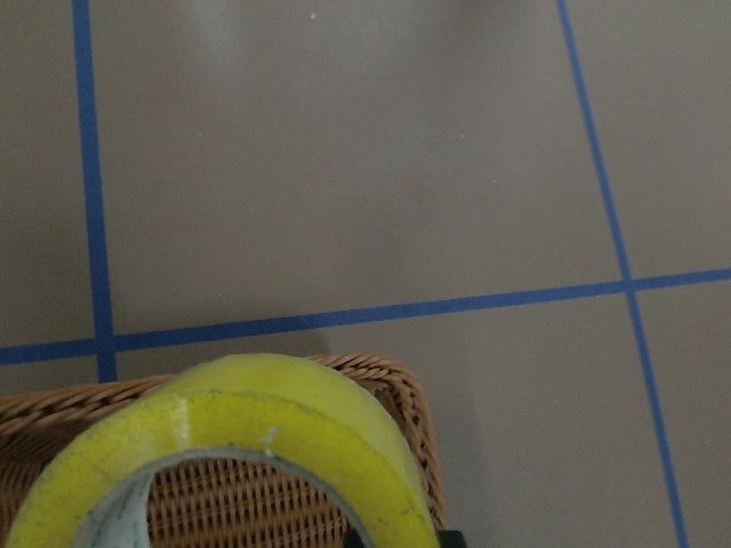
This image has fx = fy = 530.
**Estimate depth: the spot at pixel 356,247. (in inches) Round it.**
The camera is 15 in from the spot at pixel 356,247.

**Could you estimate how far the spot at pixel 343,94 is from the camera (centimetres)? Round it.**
That's 40 cm.

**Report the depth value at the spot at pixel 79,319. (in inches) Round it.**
I'd estimate 12 in.

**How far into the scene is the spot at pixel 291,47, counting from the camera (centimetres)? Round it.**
Looks like 39 cm.

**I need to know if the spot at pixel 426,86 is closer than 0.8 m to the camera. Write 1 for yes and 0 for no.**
1

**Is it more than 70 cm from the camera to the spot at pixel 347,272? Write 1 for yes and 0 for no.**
0

